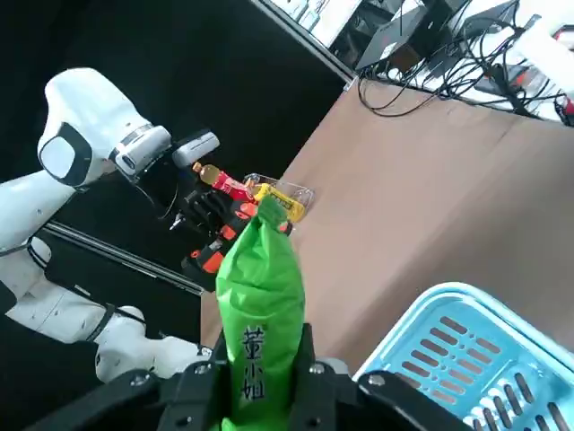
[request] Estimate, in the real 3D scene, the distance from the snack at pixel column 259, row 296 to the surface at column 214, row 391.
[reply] 32 mm
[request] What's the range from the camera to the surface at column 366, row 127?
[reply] 1120 mm
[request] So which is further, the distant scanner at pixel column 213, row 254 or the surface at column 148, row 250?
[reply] the surface at column 148, row 250
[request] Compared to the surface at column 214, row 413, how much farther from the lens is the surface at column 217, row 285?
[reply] 25 mm
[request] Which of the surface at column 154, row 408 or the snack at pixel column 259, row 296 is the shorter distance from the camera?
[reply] the surface at column 154, row 408
